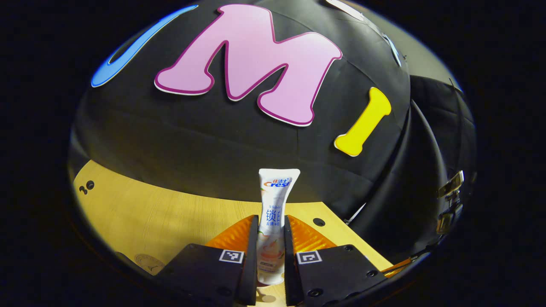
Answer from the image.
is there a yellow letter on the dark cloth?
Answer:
yes, there's a yellow letter that looks like an i.
What is the range offset of the spot at column 188, row 210 behind the toothpaste @ column 273, row 212? Round it. Reply in plain English.
Answer:
The spot at column 188, row 210 sits 7 inches further back.
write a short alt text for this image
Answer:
fisheye view of a gripper at a small white crest tube, with colorful letters on a black backdrop.
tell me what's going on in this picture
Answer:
a gripper with black and orange fingers is around a white tube above a light wooden surface. behind it hangs a dark cloth with big colorful letters on it. the view is round and warped, with black around the edges.
